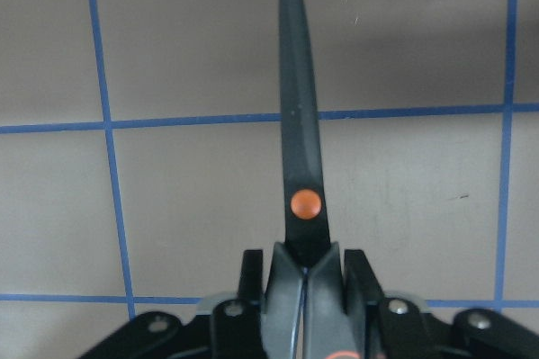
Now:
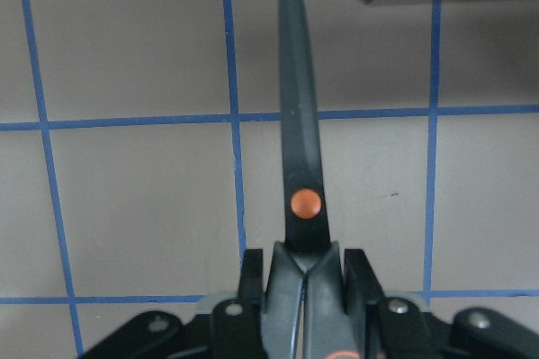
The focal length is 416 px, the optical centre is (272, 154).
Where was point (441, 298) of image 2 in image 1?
[513, 308]
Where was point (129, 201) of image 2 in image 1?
[188, 200]
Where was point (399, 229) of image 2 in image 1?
[470, 234]
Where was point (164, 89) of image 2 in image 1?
[225, 88]
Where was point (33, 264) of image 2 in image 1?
[94, 263]
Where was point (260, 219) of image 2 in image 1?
hidden
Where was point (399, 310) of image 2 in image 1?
on the gripper
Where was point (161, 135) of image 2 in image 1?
[221, 134]
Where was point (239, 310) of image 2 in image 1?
on the gripper
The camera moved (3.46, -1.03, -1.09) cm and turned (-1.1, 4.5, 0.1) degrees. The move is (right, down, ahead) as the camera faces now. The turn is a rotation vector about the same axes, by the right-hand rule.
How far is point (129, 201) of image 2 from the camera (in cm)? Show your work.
Match in image 1: (188, 200)
Lens distortion: small
With the camera's turn undone = (188, 200) rotated by (1.1, -4.5, -0.1) degrees = (154, 193)
Parallax in x = 154 − 129 = 25 px
Pixels from centre = 154 − 272 = -118 px
Depth = (focal length × move right − pixels from centre × move ahead) / parallax = (416 × 3.46 − (-118) × (-1.09)) / 25 = (1439.36 − 128.62) / 25 = 1310.74 / 25 = 52.4 cm
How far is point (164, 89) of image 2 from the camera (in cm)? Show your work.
Match in image 1: (225, 88)
Lens distortion: small
With the camera's turn undone = (225, 88) rotated by (1.1, -4.5, -0.1) degrees = (191, 79)
Parallax in x = 191 − 164 = 27 px
Pixels from centre = 191 − 272 = -81 px
Depth = (focal length × move right − pixels from centre × move ahead) / parallax = (416 × 3.46 − (-81) × (-1.09)) / 27 = (1439.36 − 88.29) / 27 = 1351.07 / 27 = 50.0 cm
